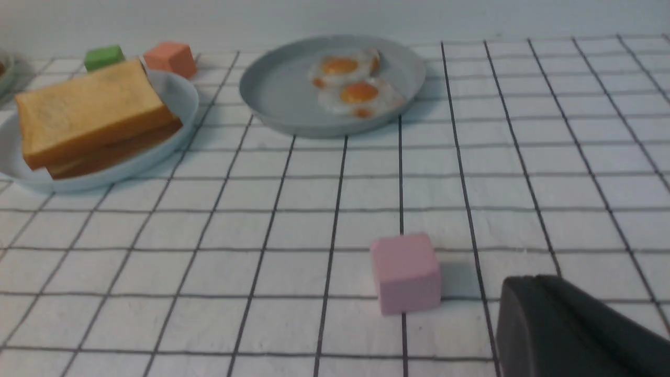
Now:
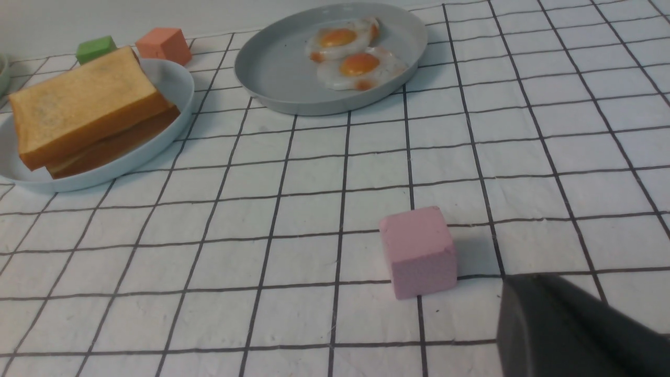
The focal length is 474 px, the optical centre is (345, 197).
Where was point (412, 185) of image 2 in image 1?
[403, 210]
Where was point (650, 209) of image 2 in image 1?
[623, 247]
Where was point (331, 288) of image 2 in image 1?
[319, 301]
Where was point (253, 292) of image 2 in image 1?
[244, 300]
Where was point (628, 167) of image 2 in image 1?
[605, 208]
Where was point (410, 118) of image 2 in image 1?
[404, 147]
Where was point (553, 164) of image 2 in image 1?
[535, 200]
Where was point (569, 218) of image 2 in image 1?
[548, 250]
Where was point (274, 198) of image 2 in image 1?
[269, 212]
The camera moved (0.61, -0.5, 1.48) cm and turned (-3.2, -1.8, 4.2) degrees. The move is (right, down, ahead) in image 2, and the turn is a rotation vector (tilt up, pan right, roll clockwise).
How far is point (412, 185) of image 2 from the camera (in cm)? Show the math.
Same point in image 1: (403, 210)
Lens distortion: small
Corrected for the turn = (403, 210) rotated by (3.2, 1.8, -4.2) degrees = (418, 179)
Shift in x = 418 − 412 = 6 px, too small to triangulate
Depth by eye ≈ 33.3 cm
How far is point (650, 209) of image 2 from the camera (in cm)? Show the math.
Same point in image 1: (623, 247)
Lens distortion: small
Corrected for the turn = (623, 247) rotated by (3.2, 1.8, -4.2) degrees = (644, 200)
Shift in y = 200 − 209 = -9 px, too small to triangulate
Depth by eye ≈ 28.7 cm
